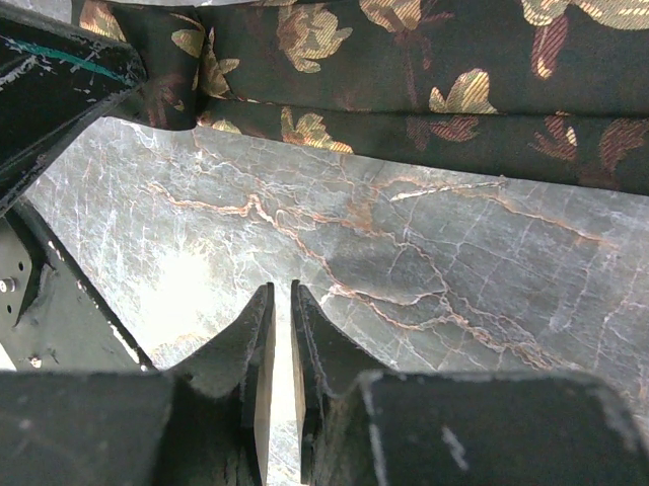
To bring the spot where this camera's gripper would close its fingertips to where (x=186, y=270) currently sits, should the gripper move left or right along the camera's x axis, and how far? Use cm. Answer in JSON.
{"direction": "left", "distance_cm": 4.9}

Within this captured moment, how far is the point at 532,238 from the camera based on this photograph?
0.126 metres

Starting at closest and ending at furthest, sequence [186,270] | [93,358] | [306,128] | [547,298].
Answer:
[547,298] → [306,128] → [186,270] → [93,358]

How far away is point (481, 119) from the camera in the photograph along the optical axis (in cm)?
12.0

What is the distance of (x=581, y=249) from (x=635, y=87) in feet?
0.136

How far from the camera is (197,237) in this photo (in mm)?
191

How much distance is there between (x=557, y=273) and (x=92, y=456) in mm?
124

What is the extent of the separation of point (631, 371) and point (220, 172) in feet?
0.489

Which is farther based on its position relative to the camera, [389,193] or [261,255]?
[261,255]

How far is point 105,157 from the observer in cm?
21.5

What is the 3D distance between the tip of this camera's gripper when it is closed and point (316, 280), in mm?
19

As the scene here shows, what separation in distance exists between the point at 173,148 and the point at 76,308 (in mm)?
129

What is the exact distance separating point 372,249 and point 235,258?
62 millimetres

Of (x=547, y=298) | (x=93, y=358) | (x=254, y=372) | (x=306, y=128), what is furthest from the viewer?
(x=93, y=358)

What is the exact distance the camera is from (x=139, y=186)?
0.206 m

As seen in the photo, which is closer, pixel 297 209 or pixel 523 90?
pixel 523 90

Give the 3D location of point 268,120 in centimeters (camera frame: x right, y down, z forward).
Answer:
(-2.0, -4.4, 15.6)

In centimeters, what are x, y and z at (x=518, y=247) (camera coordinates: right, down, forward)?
(5.4, 0.1, 12.8)

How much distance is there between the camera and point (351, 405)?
42 millimetres

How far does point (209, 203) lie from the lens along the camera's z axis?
184mm

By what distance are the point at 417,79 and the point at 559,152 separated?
4.0cm

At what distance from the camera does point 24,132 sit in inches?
4.48

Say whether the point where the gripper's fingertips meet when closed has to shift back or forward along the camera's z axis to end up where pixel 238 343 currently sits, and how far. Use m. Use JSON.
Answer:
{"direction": "back", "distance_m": 0.057}

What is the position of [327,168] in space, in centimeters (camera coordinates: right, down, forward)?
(0.0, -2.6, 15.4)

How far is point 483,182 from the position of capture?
0.130m

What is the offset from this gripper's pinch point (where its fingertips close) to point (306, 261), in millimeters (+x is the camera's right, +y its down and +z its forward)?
(8, -10, 15)

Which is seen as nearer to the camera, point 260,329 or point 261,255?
point 260,329
